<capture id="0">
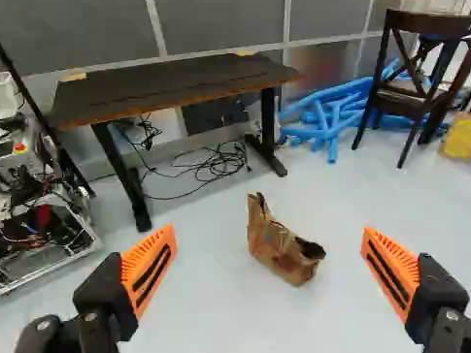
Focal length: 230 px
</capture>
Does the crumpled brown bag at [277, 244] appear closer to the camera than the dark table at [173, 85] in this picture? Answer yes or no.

yes

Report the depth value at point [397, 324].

0.80 m

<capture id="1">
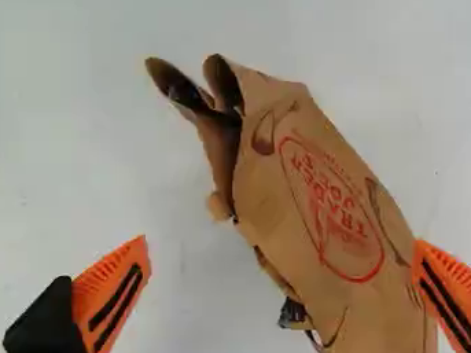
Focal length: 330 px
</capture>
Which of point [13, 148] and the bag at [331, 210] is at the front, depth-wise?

the bag at [331, 210]

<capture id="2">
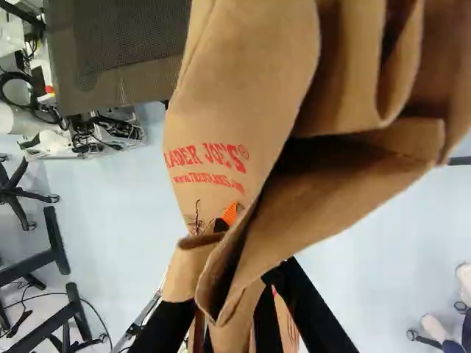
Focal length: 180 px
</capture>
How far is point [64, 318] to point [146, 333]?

2.14 m

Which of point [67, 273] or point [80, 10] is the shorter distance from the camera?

point [80, 10]

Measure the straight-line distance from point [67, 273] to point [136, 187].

1.03 m

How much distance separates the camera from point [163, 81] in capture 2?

0.53 m

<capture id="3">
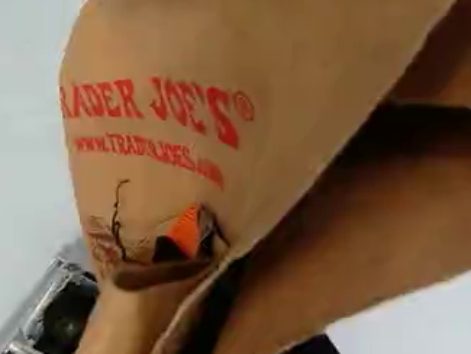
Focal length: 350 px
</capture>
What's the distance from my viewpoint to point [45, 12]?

0.59 m

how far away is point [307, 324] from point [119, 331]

0.06 m

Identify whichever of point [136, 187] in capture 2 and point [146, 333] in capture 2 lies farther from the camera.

point [136, 187] in capture 2

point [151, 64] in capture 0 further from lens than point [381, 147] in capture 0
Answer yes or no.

no

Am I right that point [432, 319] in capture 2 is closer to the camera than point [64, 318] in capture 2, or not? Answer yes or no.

yes

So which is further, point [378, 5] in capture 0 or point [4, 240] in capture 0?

point [378, 5] in capture 0

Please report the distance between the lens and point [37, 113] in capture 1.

0.60 m

